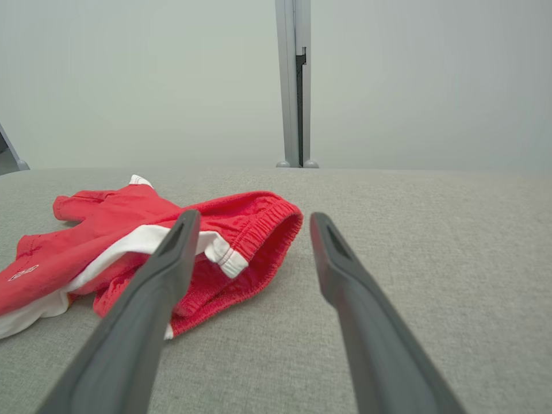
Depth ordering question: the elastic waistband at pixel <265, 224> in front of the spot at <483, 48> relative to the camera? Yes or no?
Yes
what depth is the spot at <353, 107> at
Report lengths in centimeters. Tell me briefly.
The spot at <353, 107> lies at roughly 63.1 centimeters from the camera.
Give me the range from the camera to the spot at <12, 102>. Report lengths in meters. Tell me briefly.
The camera sees the spot at <12, 102> at a depth of 0.800 meters.
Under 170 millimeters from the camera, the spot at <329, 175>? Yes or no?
No
